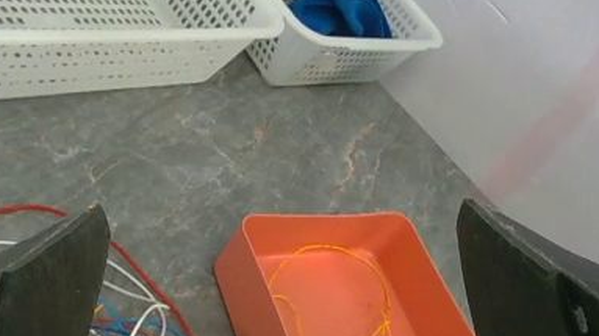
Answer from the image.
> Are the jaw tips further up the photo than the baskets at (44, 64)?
No
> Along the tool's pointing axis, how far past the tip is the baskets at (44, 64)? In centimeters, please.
26.4 centimeters
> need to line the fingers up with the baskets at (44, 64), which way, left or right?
Left
